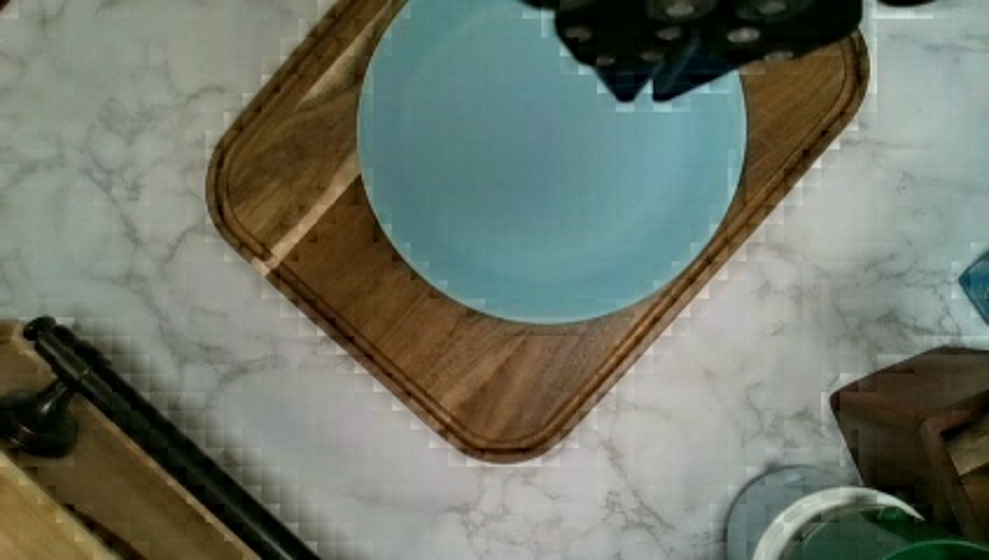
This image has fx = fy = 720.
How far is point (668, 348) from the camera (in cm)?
49.2
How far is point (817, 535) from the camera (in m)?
0.387
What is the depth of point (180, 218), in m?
0.517
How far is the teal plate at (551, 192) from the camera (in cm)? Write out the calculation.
Actual span ~ 24.5 cm
Opposite edges: (360, 109), (715, 230)
Span in pixels = sqrt((715 - 360)**2 + (230 - 109)**2) = 375 px
Distance from the camera = focal length * actual span / span in pixels = 720 * 24.5 / 375 = 47.0 cm
